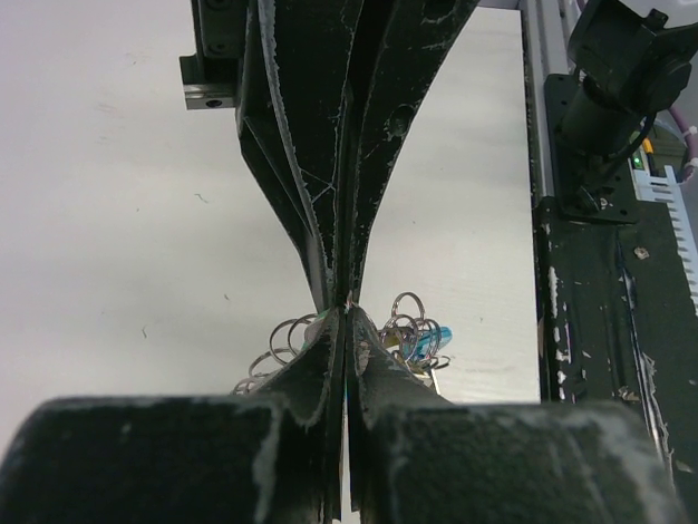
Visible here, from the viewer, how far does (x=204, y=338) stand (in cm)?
33.8

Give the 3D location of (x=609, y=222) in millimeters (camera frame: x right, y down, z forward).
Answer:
(231, -35, 381)

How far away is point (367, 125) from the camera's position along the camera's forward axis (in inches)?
4.58

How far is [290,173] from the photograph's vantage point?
0.145m

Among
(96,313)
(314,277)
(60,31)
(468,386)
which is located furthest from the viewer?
(60,31)

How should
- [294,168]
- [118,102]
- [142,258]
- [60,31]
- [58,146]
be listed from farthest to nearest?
[60,31]
[118,102]
[58,146]
[142,258]
[294,168]

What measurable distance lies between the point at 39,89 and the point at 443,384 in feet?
1.764

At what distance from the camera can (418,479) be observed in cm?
3.0

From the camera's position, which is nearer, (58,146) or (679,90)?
(679,90)

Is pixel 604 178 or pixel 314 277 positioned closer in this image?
pixel 314 277

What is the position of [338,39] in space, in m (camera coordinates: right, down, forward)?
(-0.002, -0.049, 0.094)

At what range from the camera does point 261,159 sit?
16.4 cm

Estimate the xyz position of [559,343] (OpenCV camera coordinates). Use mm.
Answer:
(162, 63, 331)

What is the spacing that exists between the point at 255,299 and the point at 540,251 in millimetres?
249

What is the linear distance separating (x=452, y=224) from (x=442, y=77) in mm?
207

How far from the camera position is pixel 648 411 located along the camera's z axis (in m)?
0.303

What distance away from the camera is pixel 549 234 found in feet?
1.251

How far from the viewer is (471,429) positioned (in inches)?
1.27

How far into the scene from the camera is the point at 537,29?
1.770 ft

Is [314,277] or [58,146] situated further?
[58,146]

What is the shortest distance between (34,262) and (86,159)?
0.392 ft

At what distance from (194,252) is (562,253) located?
12.51 inches

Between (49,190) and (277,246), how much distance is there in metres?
0.235
